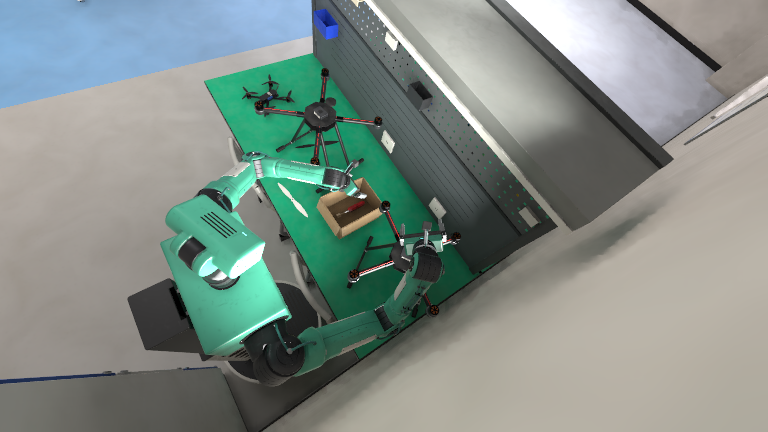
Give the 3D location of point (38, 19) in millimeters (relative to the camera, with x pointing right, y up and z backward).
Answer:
(-3132, 1781, -2764)

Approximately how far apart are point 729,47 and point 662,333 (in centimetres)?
669.0

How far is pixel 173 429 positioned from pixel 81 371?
1282 mm

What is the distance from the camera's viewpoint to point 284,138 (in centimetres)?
174.5

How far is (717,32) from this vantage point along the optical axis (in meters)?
4.370

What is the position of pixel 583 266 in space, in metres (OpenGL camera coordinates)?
(0.418, -0.106, -0.640)

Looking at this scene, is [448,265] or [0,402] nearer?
[0,402]

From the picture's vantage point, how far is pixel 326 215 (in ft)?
4.833

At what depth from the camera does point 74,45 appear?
8.906 ft

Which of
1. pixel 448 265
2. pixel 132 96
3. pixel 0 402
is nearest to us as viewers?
pixel 0 402

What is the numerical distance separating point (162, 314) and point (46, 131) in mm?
2732

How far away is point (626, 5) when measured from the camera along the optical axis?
4.949 meters

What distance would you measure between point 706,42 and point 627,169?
20.314 feet

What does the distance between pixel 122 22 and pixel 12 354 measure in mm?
2923

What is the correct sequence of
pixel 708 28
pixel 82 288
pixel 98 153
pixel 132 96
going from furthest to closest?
1. pixel 708 28
2. pixel 132 96
3. pixel 98 153
4. pixel 82 288

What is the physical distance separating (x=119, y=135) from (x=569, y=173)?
312.1 cm

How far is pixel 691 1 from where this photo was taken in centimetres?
444.7

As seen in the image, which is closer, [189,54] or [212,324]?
[212,324]

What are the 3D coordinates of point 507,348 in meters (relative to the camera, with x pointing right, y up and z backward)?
(0.188, -0.202, -0.465)

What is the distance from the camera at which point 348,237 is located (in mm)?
1561

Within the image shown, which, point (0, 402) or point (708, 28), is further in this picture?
point (708, 28)

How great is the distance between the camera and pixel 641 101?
12.786ft

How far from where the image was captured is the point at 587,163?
668 mm
